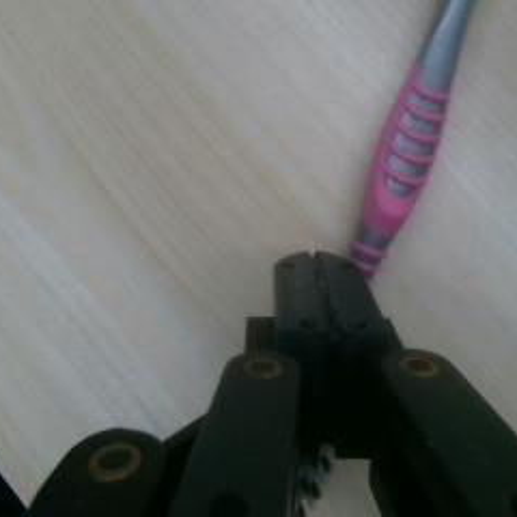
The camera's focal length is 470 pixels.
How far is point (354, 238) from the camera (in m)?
0.118
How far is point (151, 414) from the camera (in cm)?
12.5
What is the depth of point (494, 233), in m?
0.114
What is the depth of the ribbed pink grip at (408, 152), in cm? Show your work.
True size ≈ 1.3 cm
Opposite edges: (379, 142), (431, 161)
Size in the image = √((431 − 379)² + (161 − 142)²) = 55 px
Distance = focal length × true size / size in the image = 470 × 1.3 / 55 = 11.1 cm
